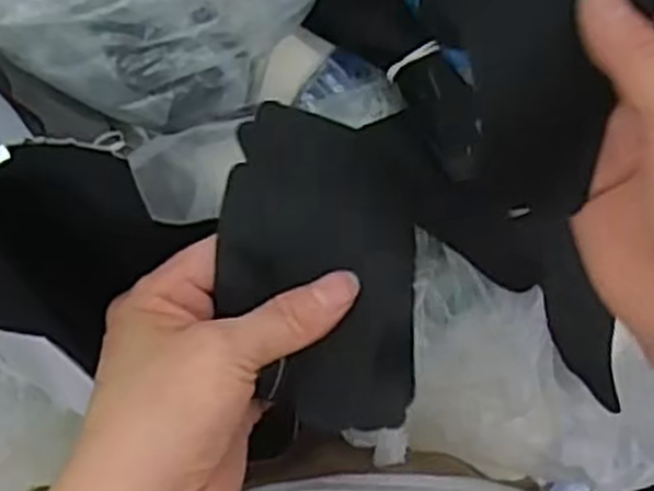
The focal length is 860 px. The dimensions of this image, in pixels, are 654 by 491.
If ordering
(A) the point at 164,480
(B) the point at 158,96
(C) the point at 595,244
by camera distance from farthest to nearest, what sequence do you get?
1. (B) the point at 158,96
2. (C) the point at 595,244
3. (A) the point at 164,480

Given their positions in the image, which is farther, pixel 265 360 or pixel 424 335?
pixel 424 335

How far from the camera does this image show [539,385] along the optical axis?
42.5 cm

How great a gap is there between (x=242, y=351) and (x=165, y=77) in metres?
0.17

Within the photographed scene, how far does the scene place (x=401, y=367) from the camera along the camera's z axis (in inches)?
12.52

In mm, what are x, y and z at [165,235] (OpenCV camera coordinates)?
(-65, -4, 343)

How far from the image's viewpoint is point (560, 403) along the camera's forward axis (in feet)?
1.41

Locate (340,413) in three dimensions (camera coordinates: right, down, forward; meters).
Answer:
(0.005, 0.062, 0.316)

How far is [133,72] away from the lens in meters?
0.40

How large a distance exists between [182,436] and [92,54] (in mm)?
204

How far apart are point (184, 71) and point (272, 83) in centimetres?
5.8

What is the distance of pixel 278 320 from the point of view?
0.971ft

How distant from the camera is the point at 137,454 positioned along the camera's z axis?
0.858ft

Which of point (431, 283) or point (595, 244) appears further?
point (431, 283)

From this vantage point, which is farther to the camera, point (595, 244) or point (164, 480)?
point (595, 244)

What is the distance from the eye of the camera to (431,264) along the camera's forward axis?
1.430ft

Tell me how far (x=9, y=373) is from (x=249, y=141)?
0.646 feet

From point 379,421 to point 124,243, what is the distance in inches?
4.76

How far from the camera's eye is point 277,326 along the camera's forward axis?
0.29 metres

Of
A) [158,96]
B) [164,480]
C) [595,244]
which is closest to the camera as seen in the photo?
[164,480]

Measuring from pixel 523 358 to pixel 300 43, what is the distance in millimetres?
195

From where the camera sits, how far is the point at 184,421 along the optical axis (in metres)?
0.27

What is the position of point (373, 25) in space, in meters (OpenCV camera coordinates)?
(0.023, -0.109, 0.429)
